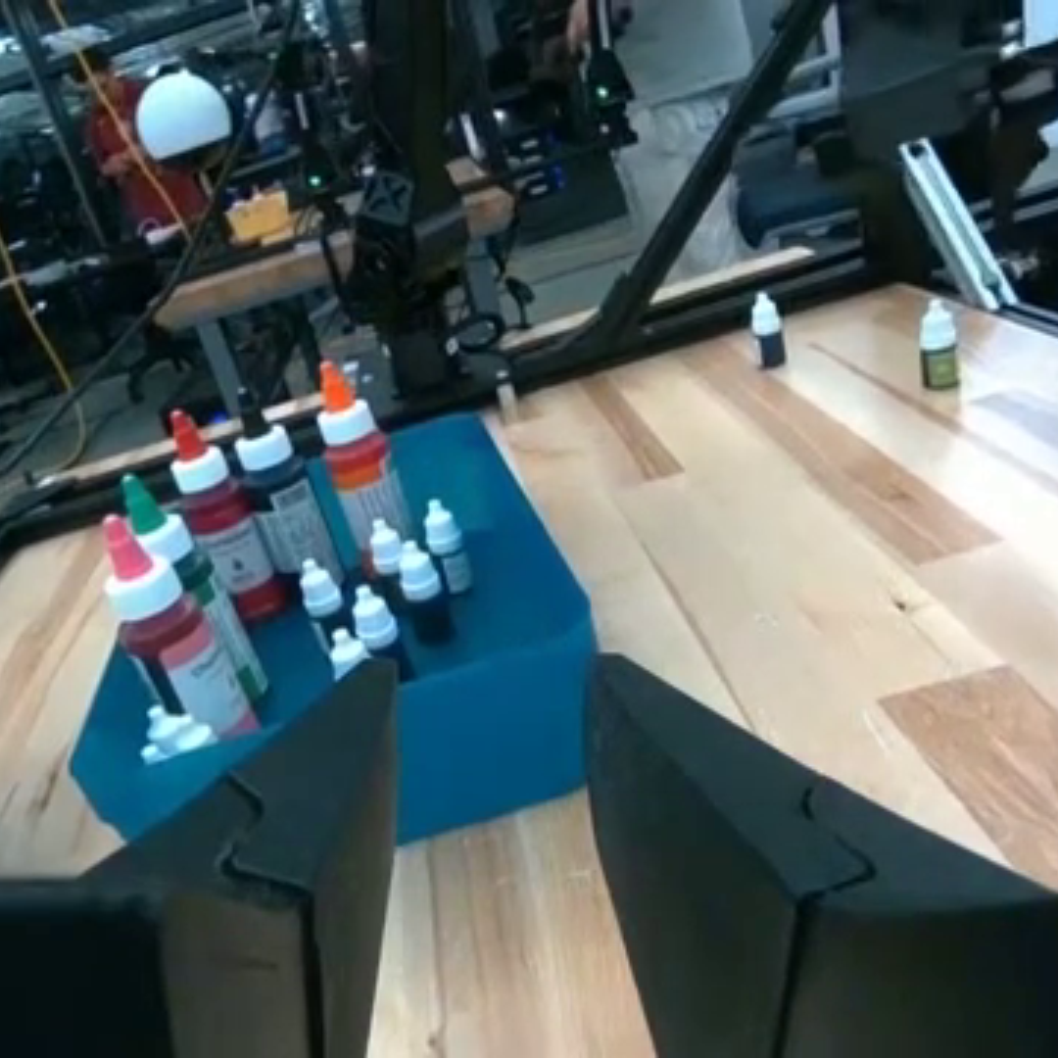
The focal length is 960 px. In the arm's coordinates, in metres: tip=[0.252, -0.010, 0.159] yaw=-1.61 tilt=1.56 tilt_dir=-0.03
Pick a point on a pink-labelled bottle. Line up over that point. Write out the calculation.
Pink-labelled bottle: pixel (163, 633)
Going straight down, the gripper lands: below the picture
Offset right in the picture ≈ -0.135 m
Offset up in the picture ≈ 0.237 m
Picture right, in the arm's axes = (cos(yaw), sin(yaw)) = (cos(-1.61), sin(-1.61)) = (-0.039, -0.999)
Picture up, in the arm's axes = (-sin(yaw), cos(yaw)) = (0.999, -0.039)
Move = offset right × picture right + offset up × picture up = -0.135 × (-0.039, -0.999) + 0.237 × (0.999, -0.039) = (0.242, 0.126) m
Goal = tip + move = (0.252, -0.010) + (0.242, 0.126) = (0.494, 0.116) m
Length of the move = √(0.242² + 0.126²) = 0.273 m
Already lined up (within 0.02 m)? 0.273 ≥ 0.02, so no
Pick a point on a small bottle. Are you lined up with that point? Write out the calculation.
Small bottle: pixel (424, 601)
Going straight down, the gripper lands: below the picture
Offset right in the picture ≈ -0.043 m
Offset up in the picture ≈ 0.309 m
Picture right, in the arm's axes = (cos(yaw), sin(yaw)) = (cos(-1.61), sin(-1.61)) = (-0.039, -0.999)
Picture up, in the arm's axes = (-sin(yaw), cos(yaw)) = (0.999, -0.039)
Move = offset right × picture right + offset up × picture up = -0.043 × (-0.039, -0.999) + 0.309 × (0.999, -0.039) = (0.310, 0.031) m
Goal = tip + move = (0.252, -0.010) + (0.310, 0.031) = (0.562, 0.021) m
Length of the move = √(0.310² + 0.031²) = 0.312 m
Lined up (within 0.02 m)? 0.312 ≥ 0.02, so no
